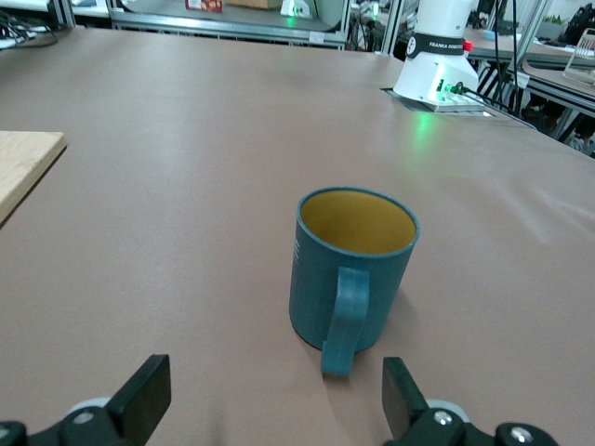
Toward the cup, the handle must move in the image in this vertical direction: up.
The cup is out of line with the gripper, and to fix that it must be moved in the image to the left.
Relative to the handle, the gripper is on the left.
